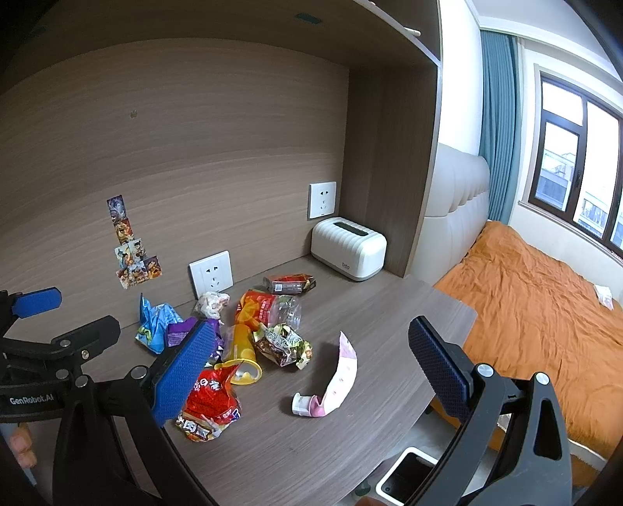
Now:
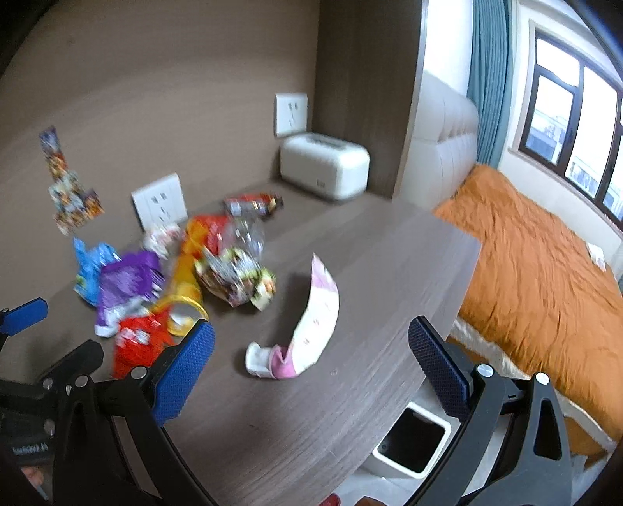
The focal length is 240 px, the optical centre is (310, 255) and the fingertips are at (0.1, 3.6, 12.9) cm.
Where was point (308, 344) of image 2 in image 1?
[335, 394]
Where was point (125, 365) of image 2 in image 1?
[201, 404]
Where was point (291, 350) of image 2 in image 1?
[324, 398]
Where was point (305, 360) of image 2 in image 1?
[331, 405]
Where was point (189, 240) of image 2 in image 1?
[241, 311]
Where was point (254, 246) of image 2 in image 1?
[294, 320]
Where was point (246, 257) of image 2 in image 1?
[291, 331]
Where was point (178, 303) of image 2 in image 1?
[242, 363]
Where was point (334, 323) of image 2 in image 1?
[353, 380]
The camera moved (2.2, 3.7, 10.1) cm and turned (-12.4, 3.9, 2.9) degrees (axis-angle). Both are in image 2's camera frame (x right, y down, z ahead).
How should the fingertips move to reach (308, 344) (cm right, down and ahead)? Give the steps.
In image 1: (335, 394)
Lens distortion: too large to triangulate
Depth by eye ≈ 20.5 cm
Right of the camera ≈ -0.2 cm
Down from the camera ≈ 8.0 cm
From the fingertips = (right, down, depth) - fingertips = (-0.2, 8.0, 20.5) - (0.1, 3.6, 12.9) = (-0.3, 4.4, 7.6) cm
Is that point where the fingertips would close? no
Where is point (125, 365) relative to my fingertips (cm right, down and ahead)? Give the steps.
In image 1: (201, 404)
Lens distortion: too large to triangulate
Depth by eye ≈ 14.6 cm
Right of the camera ≈ -16.1 cm
Down from the camera ≈ 9.6 cm
From the fingertips = (right, down, depth) - fingertips = (-16.1, 9.6, 14.6) - (0.1, 3.6, 12.9) = (-16.2, 6.0, 1.7) cm
Is that point where the fingertips would close? no
